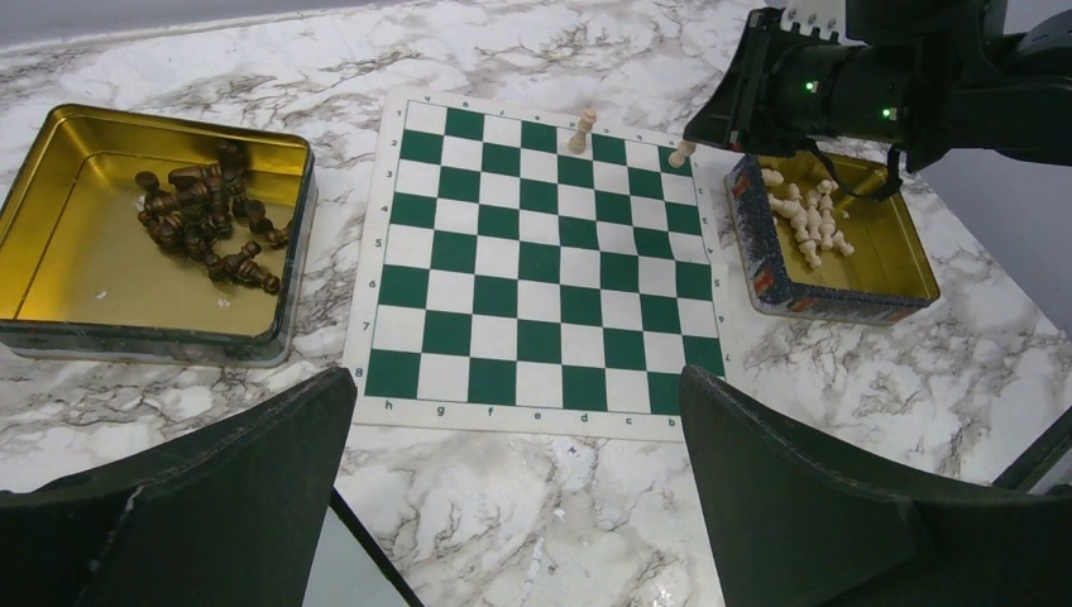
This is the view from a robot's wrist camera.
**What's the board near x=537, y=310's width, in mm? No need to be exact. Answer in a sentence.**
The board near x=537, y=310 is approximately 324 millimetres in width.

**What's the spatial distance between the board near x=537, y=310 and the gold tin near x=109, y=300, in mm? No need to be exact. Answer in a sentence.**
A string stretched from the board near x=537, y=310 to the gold tin near x=109, y=300 would measure 309 millimetres.

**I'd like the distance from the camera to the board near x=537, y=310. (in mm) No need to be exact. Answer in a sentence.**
In this image, the depth of the board near x=537, y=310 is roughly 459 millimetres.

